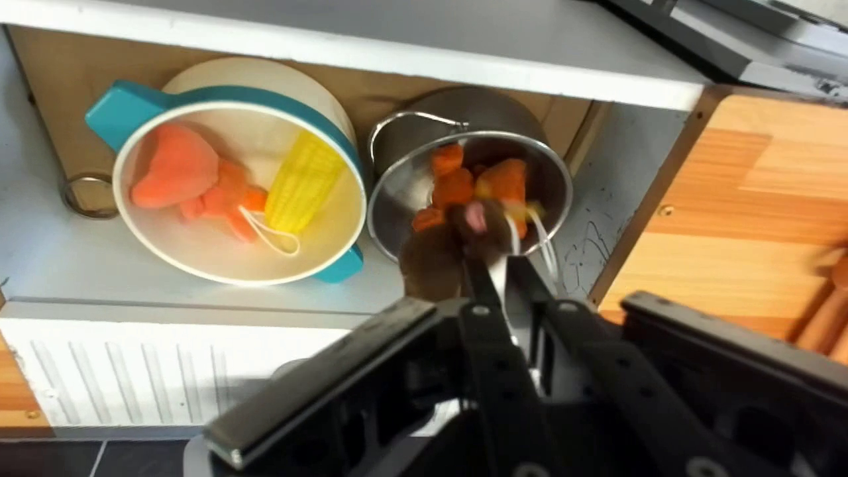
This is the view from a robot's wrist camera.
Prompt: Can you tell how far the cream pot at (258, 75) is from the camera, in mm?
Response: approx. 242 mm

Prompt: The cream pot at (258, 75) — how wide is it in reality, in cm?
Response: approx. 12 cm

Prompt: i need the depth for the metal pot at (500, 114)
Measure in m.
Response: approx. 0.27 m

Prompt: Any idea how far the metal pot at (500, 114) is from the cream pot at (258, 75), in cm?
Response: approx. 13 cm

